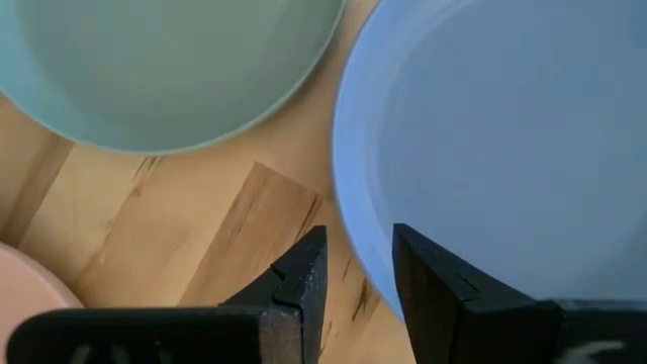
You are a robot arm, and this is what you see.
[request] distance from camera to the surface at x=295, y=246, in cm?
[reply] ~8.7 cm
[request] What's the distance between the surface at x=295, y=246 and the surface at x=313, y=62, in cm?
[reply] ~9.6 cm
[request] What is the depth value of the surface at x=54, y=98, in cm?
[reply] ~16.4 cm
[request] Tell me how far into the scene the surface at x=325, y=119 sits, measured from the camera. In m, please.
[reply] ~0.166 m
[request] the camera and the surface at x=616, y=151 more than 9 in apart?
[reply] nope
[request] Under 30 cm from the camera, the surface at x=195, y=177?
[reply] yep
